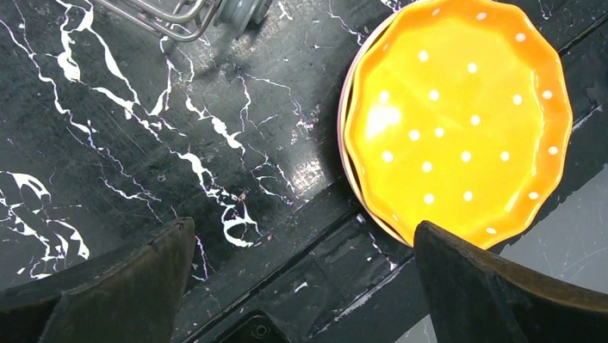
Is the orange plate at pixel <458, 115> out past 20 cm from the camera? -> Yes.
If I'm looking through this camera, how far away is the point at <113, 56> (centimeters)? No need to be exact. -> 27 cm.
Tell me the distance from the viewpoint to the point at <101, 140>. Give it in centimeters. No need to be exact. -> 27 cm.
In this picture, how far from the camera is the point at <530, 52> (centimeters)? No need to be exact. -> 30 cm.
